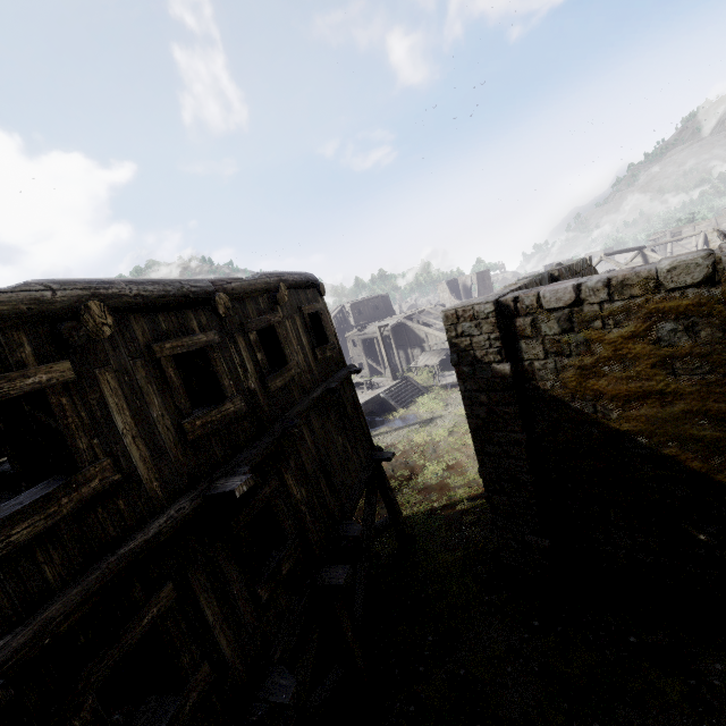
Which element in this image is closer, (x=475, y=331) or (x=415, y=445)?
(x=475, y=331)

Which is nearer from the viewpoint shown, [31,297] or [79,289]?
[31,297]

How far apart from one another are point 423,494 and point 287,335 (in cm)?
1143

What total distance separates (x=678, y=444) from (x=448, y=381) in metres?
22.7

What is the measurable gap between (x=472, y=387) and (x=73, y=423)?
7311mm

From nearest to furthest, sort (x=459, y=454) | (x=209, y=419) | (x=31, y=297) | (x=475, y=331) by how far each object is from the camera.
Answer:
(x=31, y=297), (x=209, y=419), (x=475, y=331), (x=459, y=454)

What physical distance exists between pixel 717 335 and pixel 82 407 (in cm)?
881

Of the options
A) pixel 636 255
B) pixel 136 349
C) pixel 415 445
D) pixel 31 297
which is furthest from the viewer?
pixel 636 255

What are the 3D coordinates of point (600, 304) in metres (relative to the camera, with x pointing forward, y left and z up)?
(6.57, -4.30, 1.06)

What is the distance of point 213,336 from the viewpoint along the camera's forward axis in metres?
5.96

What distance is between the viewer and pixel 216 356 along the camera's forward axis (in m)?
5.95

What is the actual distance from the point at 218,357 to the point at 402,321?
110ft

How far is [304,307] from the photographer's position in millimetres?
9031

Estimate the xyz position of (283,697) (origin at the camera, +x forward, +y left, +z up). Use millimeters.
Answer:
(4715, 1039, -4339)

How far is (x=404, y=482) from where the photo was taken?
58.1 feet

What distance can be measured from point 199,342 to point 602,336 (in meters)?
7.02

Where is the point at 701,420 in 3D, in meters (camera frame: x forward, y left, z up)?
(6.09, -5.68, -0.96)

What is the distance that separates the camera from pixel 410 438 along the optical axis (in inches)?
858

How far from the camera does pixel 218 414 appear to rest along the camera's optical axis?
5594mm

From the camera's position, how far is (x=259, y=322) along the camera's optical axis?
7.23 meters

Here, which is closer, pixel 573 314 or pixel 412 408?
pixel 573 314

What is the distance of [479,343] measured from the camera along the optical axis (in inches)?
317

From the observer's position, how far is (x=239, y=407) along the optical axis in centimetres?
607
